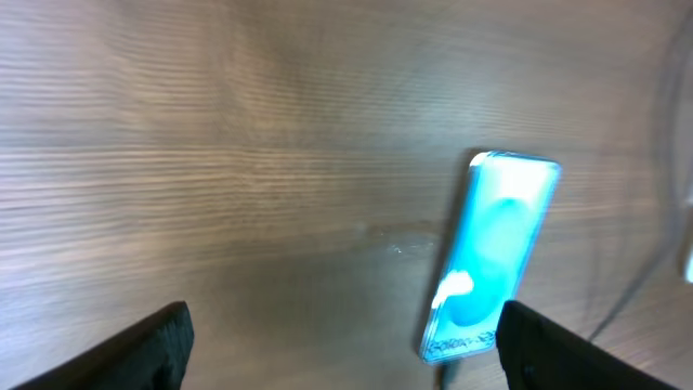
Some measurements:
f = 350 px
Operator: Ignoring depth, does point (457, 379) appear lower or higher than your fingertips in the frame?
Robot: lower
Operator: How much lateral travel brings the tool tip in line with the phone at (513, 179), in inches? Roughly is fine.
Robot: 4 inches right
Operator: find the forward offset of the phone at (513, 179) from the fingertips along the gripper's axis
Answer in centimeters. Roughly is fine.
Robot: ~12 centimeters
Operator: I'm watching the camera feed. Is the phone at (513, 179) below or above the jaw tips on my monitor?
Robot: above
